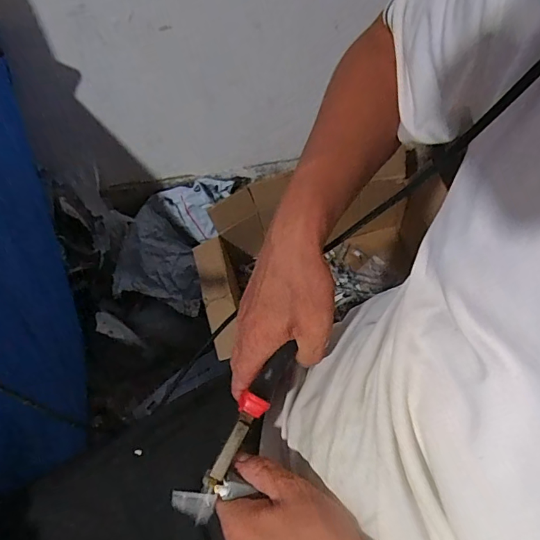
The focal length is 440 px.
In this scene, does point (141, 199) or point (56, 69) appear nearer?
point (56, 69)

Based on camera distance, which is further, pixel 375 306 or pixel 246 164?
pixel 246 164

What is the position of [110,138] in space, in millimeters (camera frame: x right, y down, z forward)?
(-319, -256, 929)

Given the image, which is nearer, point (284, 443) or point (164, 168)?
point (284, 443)

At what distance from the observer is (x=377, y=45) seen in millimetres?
385

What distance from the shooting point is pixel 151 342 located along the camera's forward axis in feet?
3.230

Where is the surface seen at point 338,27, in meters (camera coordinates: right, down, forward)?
(0.115, -0.404, 0.819)

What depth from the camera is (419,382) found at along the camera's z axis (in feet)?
0.856

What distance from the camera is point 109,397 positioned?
943 mm

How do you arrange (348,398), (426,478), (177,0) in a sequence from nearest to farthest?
(426,478)
(348,398)
(177,0)

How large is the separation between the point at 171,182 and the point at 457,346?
2.749ft

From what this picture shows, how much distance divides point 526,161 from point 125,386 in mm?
911

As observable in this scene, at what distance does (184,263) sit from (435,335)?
2.561 ft

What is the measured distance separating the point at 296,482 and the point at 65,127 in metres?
0.797

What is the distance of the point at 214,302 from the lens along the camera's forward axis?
893 millimetres

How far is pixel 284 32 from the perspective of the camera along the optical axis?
2.681 feet

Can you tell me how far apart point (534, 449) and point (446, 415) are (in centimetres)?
4.5

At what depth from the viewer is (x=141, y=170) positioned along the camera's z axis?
1.000 meters

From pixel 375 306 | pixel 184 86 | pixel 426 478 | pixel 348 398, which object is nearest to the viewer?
pixel 426 478

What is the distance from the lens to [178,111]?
89.1 centimetres

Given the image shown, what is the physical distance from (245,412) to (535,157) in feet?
0.767

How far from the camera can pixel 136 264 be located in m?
0.969

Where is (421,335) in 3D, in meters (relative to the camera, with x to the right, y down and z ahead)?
(0.094, 0.042, 0.275)
